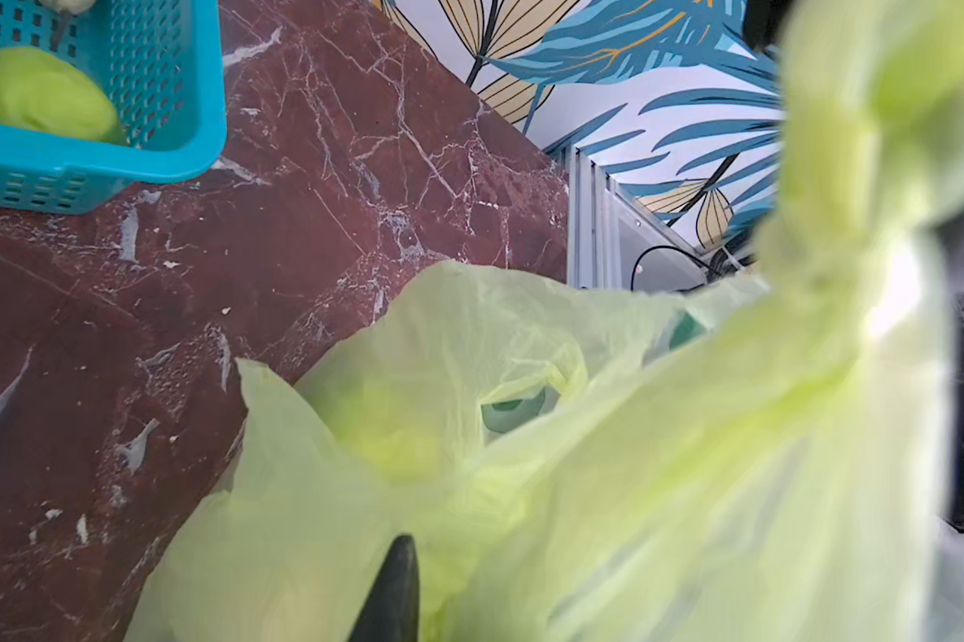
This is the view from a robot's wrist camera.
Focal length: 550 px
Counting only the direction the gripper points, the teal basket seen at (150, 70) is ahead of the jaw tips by 25.3 cm.
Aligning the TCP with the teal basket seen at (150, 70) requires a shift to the left.
